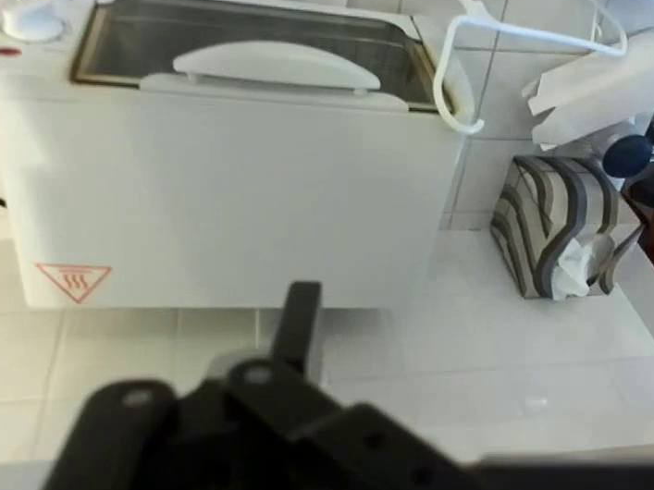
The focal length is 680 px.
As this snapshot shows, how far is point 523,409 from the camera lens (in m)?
0.665

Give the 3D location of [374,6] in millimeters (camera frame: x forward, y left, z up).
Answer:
(660, -47, 234)

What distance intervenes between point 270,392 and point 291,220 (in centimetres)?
45.3

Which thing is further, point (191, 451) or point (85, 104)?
point (85, 104)

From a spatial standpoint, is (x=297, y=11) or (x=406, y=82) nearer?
(x=406, y=82)

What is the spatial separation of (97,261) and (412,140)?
274mm

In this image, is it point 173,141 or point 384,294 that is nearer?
point 173,141

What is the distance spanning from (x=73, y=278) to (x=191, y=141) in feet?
0.557

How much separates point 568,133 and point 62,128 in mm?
518

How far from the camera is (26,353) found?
2.241ft

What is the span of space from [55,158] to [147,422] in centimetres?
43.9

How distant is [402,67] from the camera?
0.571 metres

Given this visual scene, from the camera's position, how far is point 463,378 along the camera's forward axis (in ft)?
2.256

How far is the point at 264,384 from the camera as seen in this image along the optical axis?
4.51 inches

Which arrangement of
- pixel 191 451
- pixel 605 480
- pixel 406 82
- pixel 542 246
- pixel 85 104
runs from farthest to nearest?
1. pixel 542 246
2. pixel 406 82
3. pixel 85 104
4. pixel 191 451
5. pixel 605 480

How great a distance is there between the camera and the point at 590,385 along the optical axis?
27.34 inches

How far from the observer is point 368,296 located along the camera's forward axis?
63.5cm

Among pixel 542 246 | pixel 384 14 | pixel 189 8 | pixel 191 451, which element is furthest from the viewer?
pixel 542 246

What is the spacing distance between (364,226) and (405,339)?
194mm

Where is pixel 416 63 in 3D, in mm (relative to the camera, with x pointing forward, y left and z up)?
(566, -76, 154)

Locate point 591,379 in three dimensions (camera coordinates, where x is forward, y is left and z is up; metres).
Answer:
(0.701, -0.280, -0.142)

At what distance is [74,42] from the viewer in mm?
498

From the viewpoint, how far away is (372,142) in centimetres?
52.2
